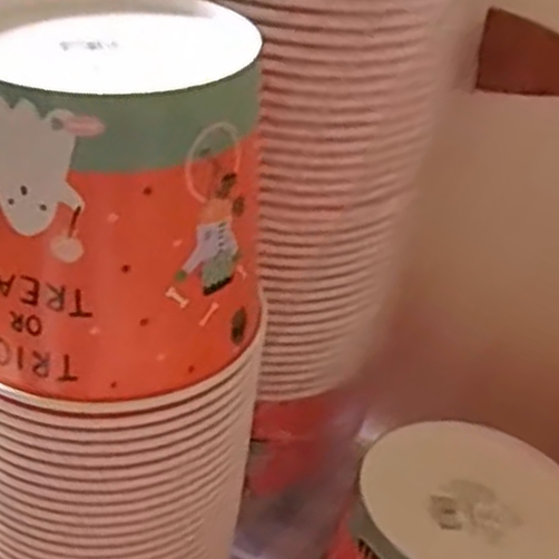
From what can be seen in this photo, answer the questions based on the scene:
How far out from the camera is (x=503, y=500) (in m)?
0.530

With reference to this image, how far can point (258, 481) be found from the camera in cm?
61.6

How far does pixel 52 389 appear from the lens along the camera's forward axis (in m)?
0.374

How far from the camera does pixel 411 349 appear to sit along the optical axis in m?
0.640

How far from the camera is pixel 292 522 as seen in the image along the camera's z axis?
624 mm

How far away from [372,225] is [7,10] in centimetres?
23.2

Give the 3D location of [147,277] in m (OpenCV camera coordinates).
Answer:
(-0.054, 0.000, 0.355)

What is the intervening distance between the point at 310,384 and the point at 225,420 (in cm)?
10.8

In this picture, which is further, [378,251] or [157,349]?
[378,251]

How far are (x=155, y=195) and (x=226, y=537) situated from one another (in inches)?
9.93

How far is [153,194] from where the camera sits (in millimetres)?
339

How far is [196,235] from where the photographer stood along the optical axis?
1.174 ft

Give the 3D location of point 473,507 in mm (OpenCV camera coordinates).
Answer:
(113, 134, 521)

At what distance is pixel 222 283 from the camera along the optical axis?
1.254 feet

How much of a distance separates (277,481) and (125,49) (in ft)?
1.116

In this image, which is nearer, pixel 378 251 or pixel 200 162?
pixel 200 162

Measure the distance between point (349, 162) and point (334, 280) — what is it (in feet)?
0.250

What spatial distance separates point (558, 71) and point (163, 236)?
0.292 meters

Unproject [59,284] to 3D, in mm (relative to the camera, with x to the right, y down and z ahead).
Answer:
(-88, 2, 347)

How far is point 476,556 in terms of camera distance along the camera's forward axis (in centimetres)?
48.8
